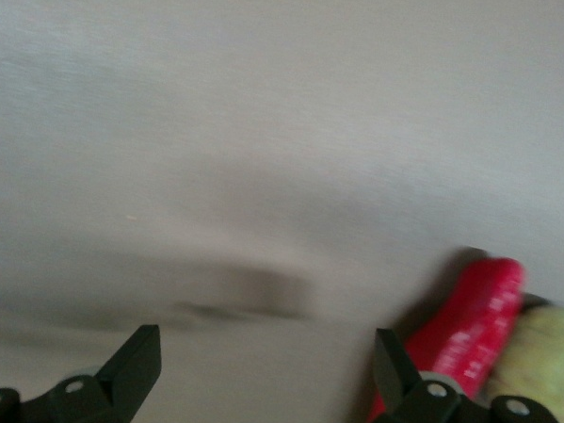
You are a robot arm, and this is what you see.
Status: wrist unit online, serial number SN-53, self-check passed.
- Tell me the distance between the camera and the surface at (x=497, y=24). (Unit: inches) Number only.
= 6.7
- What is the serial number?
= The serial number is SN-53.
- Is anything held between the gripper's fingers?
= No, the gripper is open and nothing is held between its fingers.
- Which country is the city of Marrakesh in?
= Marrakesh is in Morocco.
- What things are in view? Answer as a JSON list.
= ["black gripper fingers", "red chili-like object", "pale yellow-green object", "light grey surface"]
- Looking at this photo, what's the depth of the surface at (x=215, y=170) in inches? Number only.
= 6.4
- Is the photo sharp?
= No, the photo looks rather soft and blurry.
